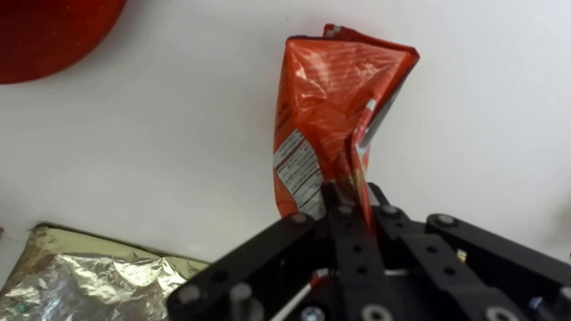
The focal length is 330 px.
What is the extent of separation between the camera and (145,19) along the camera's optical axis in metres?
0.191

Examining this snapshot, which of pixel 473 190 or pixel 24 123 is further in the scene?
pixel 473 190

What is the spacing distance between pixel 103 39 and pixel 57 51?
0.027 m

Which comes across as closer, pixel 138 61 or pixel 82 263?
pixel 138 61

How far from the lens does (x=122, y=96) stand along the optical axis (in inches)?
9.04

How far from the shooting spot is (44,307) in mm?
309

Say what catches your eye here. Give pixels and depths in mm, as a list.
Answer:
- orange packet [330, 80]: 157 mm

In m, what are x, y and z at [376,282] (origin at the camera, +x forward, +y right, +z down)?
(0.083, 0.023, 0.031)

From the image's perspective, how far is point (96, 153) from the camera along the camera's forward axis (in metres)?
0.270

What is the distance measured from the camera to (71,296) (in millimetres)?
320

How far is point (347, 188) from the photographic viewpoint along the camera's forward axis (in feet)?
0.484

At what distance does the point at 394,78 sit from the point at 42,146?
0.901 ft

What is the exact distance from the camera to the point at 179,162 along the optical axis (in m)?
0.273

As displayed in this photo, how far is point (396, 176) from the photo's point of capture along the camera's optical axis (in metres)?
0.277

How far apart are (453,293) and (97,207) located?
332 millimetres

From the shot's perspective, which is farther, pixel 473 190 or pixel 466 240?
pixel 473 190

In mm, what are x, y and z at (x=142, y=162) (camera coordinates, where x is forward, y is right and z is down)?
(275, -121, 0)
